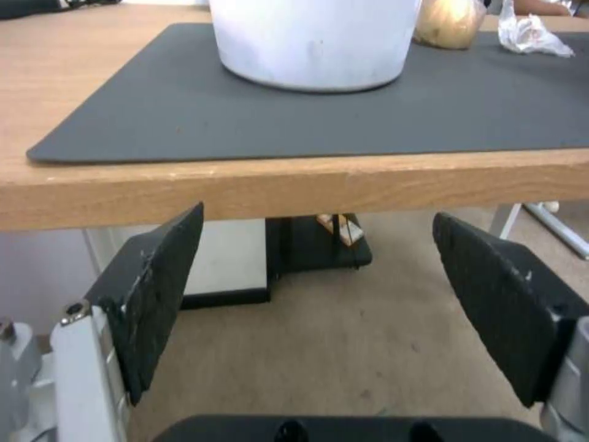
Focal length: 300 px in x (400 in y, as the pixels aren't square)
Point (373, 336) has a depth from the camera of 1042 mm.
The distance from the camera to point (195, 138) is 185 mm.
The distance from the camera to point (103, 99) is 227 mm.
